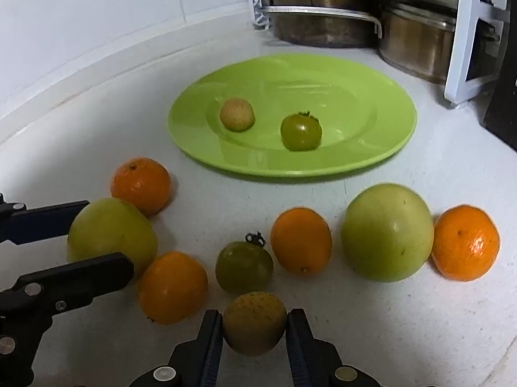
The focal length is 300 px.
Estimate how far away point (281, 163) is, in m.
0.189
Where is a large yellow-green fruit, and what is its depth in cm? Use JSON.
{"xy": [112, 234], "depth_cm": 12.9}
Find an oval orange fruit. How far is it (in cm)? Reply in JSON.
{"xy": [300, 240], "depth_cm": 14.2}
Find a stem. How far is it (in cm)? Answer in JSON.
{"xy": [255, 239], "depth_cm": 15.0}
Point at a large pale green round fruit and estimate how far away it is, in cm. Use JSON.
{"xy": [387, 239], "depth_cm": 12.4}
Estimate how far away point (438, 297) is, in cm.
13.8
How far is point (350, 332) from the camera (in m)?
0.136
